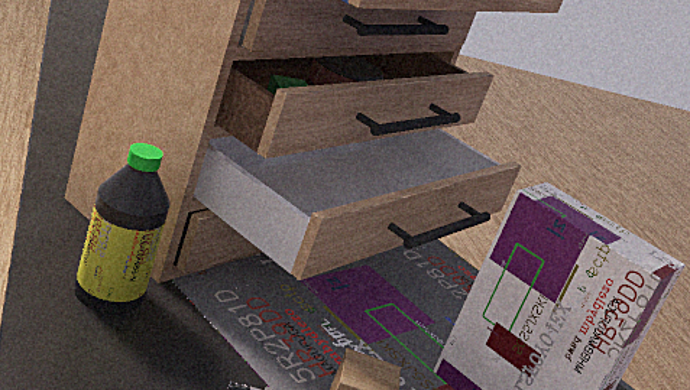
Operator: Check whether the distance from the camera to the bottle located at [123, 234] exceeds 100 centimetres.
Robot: No
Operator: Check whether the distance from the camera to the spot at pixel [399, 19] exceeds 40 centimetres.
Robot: Yes
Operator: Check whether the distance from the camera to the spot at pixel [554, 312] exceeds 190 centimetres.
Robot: No
